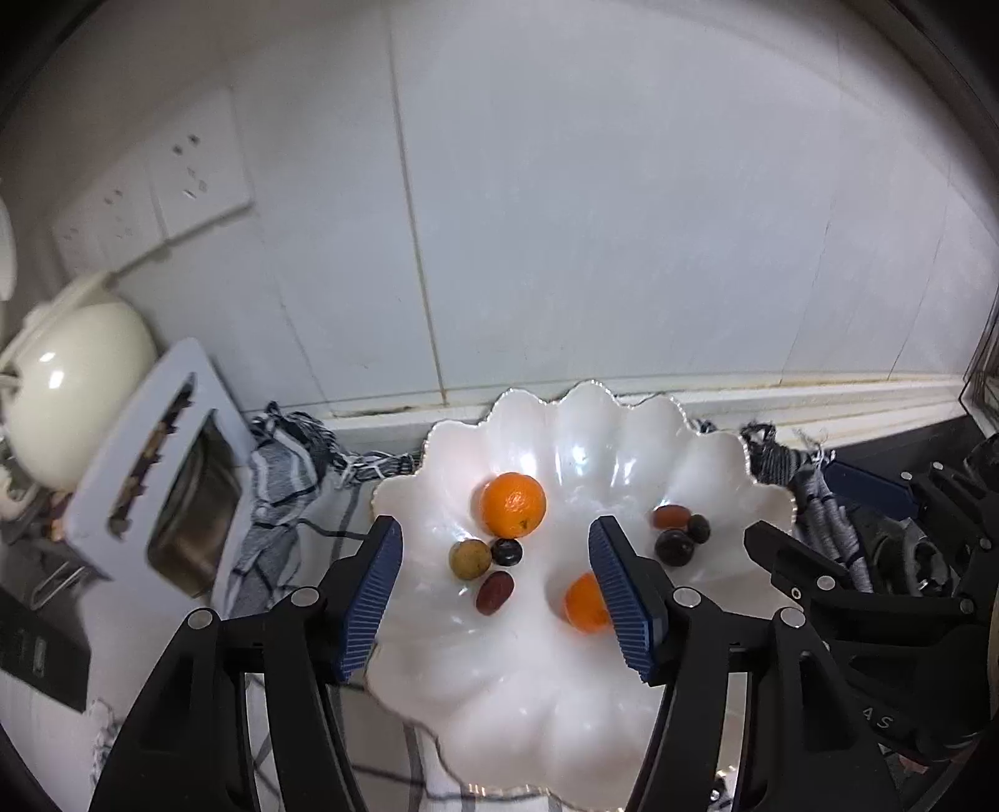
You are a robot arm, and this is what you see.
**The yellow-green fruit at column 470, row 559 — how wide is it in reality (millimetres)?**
Roughly 28 millimetres.

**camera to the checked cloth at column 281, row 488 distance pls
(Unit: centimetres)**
Roughly 27.4 centimetres.

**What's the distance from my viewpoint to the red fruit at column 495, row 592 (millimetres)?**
Roughly 229 millimetres.

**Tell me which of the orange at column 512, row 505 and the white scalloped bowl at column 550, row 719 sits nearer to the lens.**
The white scalloped bowl.

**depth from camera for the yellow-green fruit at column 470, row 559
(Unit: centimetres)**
Roughly 24.0 centimetres.

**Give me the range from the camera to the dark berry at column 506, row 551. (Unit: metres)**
Roughly 0.250 metres.

